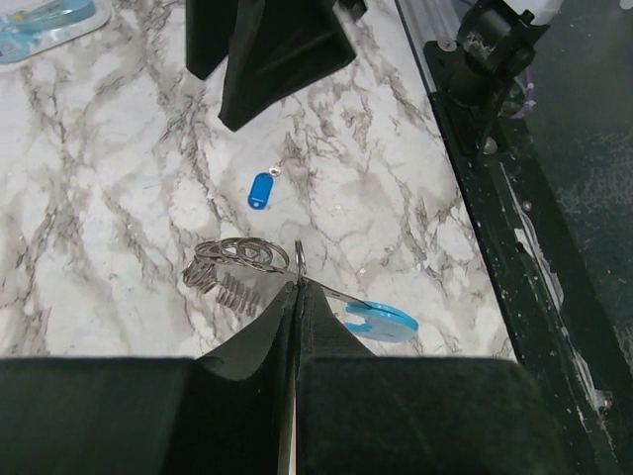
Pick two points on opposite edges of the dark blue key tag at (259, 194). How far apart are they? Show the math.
Real size ≈ 4.8 cm
Endpoints: (254, 209), (267, 172)
Apparent size = √((267 - 254)² + (209 - 172)²) = 39 px
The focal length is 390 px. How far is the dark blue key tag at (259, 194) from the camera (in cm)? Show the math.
Depth = focal length × real size / apparent size = 390 × 4.8 / 39 = 48.0 cm
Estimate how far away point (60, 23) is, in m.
0.498
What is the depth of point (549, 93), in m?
0.583
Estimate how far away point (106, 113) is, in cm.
46.6
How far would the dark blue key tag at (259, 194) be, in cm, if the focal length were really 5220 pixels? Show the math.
Depth = focal length × real size / apparent size = 5220 × 4.8 / 39 = 642.5 cm
